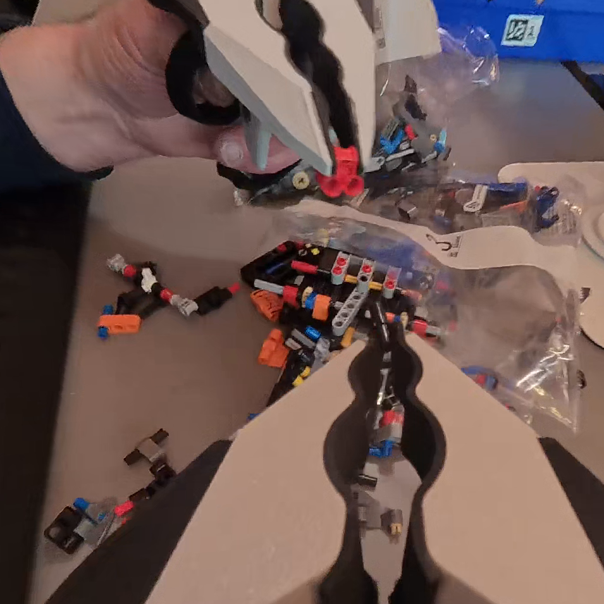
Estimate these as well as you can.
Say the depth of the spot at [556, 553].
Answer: From where the picture was taken, the spot at [556, 553] is about 6.3 cm away.
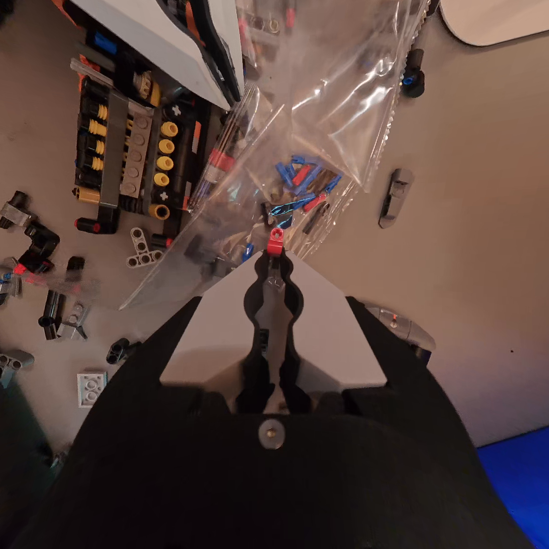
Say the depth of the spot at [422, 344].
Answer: From where the picture was taken, the spot at [422, 344] is about 15.8 cm away.
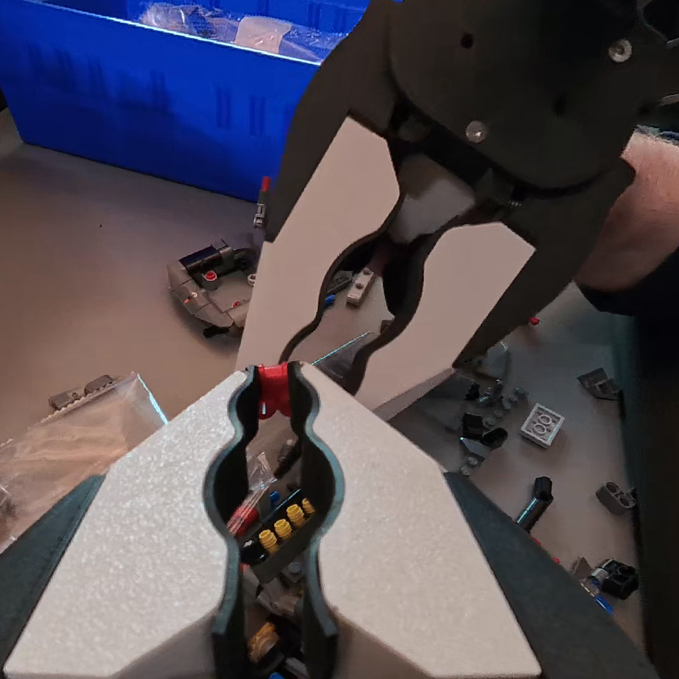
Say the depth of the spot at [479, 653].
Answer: From where the picture was taken, the spot at [479, 653] is about 6.2 cm away.
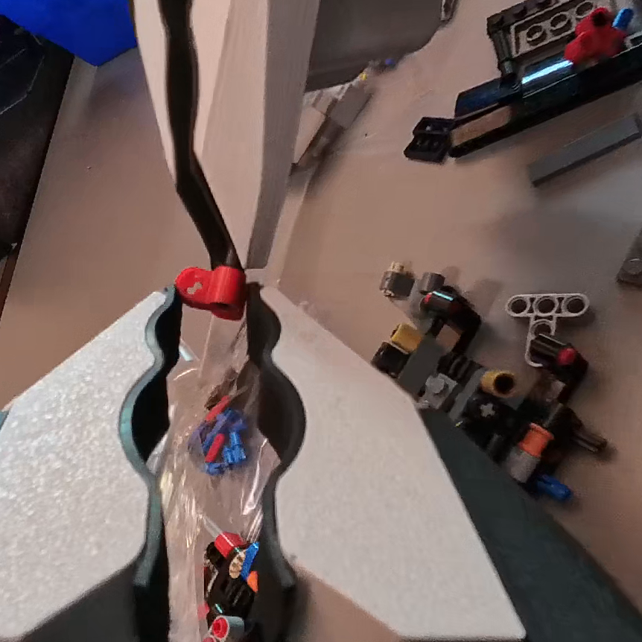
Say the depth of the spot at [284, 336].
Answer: From where the picture was taken, the spot at [284, 336] is about 11.3 cm away.
